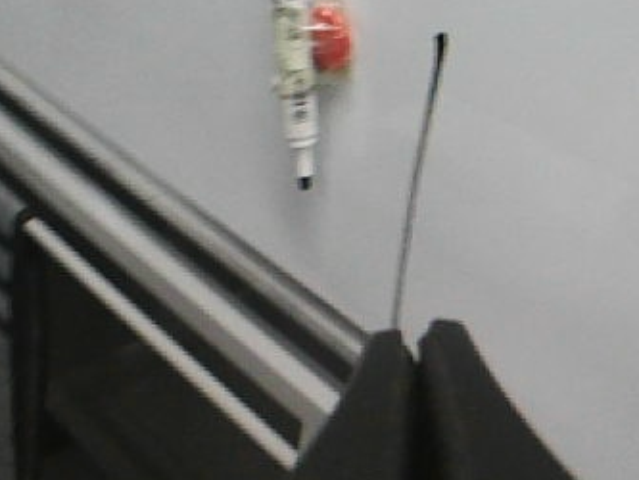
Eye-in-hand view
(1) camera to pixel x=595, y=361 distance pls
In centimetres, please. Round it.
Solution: about 36 cm
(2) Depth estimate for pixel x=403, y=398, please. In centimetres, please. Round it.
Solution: about 9 cm
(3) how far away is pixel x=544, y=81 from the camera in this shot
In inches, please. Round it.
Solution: about 13 in
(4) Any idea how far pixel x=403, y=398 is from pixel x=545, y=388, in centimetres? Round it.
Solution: about 30 cm
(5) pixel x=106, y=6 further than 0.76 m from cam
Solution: no
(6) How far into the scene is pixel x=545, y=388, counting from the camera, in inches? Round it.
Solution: about 15 in
